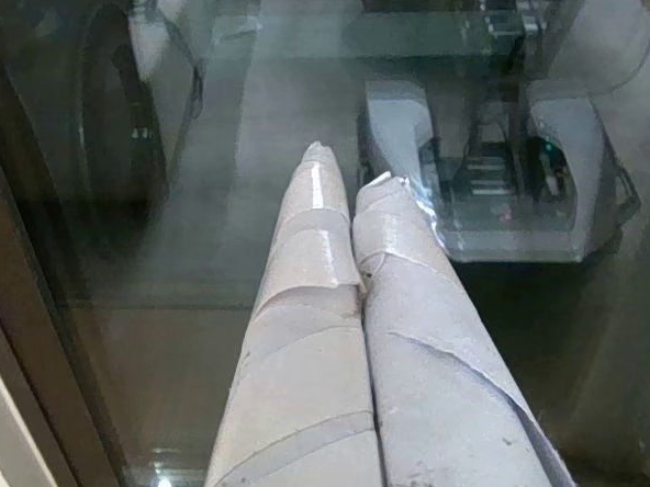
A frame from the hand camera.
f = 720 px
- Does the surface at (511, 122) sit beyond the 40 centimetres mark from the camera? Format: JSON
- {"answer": true}
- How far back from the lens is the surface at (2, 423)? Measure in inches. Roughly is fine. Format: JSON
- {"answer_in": 36}
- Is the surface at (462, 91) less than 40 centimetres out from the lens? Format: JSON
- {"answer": false}
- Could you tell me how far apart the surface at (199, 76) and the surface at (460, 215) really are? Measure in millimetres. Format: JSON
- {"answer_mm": 303}
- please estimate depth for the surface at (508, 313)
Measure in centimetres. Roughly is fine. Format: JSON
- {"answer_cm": 85}
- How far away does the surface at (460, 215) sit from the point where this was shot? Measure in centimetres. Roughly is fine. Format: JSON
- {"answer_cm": 75}
